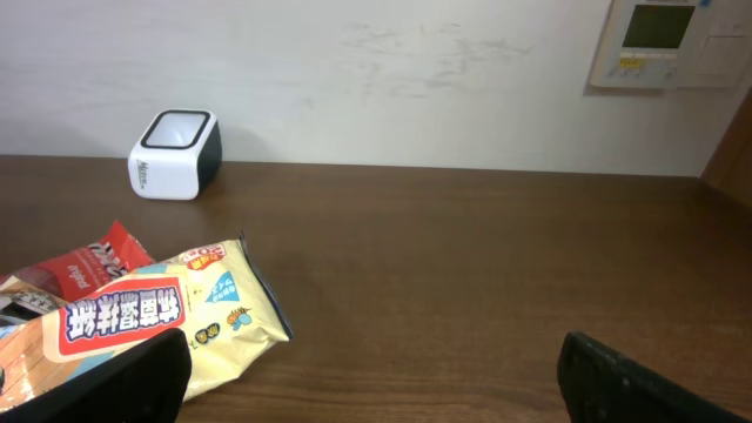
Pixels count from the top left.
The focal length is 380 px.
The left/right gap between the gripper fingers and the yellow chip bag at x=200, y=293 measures 13 centimeters left.
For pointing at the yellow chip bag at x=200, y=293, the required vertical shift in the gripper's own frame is down.
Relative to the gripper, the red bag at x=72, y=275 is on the left.
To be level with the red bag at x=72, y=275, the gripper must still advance 19 centimeters.
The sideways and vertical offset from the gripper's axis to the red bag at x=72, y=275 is 25 centimeters left and 11 centimeters down.
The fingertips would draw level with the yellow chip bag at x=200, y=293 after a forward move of 16 centimeters.
